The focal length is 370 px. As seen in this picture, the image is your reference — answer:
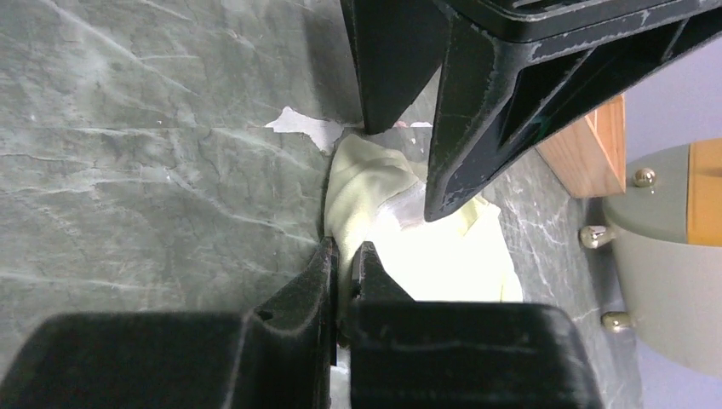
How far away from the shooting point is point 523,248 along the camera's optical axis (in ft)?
0.989

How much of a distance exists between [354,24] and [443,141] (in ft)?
0.204

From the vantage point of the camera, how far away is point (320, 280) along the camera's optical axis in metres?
0.100

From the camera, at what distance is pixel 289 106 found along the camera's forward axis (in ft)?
0.489

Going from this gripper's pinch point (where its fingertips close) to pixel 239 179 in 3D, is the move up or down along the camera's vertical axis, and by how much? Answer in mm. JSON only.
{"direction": "up", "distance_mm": 27}

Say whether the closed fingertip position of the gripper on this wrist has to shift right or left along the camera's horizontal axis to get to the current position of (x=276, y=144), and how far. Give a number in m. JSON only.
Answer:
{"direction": "left", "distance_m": 0.030}

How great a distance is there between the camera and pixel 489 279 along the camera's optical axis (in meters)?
0.213

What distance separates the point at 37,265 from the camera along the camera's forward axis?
0.298 feet

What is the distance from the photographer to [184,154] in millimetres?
118

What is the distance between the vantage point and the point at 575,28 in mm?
73

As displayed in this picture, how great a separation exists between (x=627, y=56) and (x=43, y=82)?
0.161m

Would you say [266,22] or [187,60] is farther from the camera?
[266,22]

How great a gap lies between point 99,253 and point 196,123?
0.160 ft

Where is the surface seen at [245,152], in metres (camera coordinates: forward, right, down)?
(0.134, -0.044, -0.018)

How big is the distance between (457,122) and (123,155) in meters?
0.095

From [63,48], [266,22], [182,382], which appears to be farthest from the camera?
[266,22]

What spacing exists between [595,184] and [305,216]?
0.339 meters

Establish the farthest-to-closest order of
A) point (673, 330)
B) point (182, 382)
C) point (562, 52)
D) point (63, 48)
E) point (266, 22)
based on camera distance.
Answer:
point (673, 330) > point (266, 22) > point (63, 48) > point (562, 52) > point (182, 382)

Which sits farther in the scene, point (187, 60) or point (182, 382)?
point (187, 60)

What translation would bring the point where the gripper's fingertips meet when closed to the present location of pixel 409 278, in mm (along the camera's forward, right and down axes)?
(11, 24, 14)

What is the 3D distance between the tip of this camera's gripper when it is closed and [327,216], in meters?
0.017

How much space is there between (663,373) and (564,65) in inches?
27.55

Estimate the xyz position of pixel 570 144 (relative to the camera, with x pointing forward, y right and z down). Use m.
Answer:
(0.321, 0.177, -0.051)

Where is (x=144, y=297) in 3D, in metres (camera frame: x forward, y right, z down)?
(0.107, -0.065, 0.028)

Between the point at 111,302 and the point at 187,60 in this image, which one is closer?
the point at 111,302

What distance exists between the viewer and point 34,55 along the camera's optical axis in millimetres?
94

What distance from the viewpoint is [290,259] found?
0.470ft
